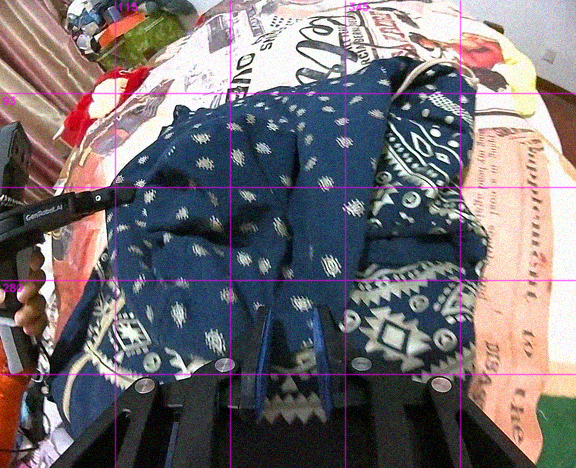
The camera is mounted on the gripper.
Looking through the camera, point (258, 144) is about 7.0 in away.
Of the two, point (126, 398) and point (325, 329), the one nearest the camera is point (126, 398).
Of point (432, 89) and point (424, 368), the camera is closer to point (424, 368).
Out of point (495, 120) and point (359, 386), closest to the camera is point (359, 386).
